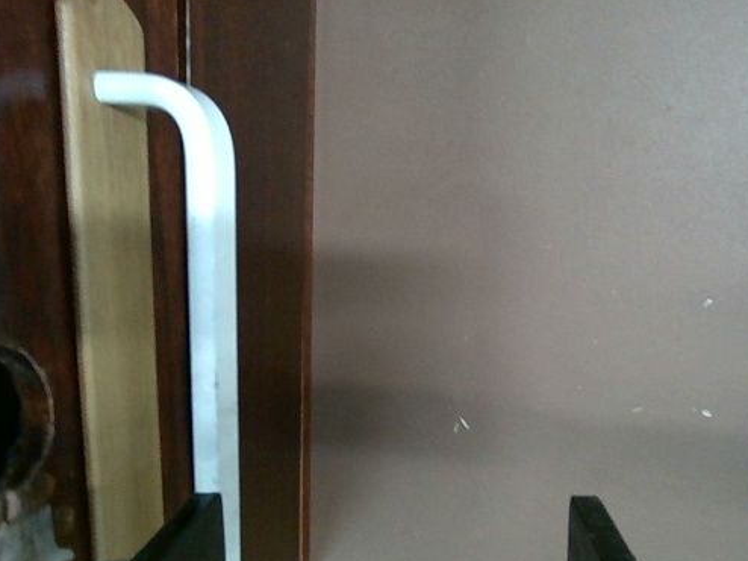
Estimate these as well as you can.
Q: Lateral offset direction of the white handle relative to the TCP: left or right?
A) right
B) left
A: B
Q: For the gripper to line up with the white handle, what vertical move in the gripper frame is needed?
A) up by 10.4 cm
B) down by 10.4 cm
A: A
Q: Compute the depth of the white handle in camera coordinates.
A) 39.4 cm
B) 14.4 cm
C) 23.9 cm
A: B
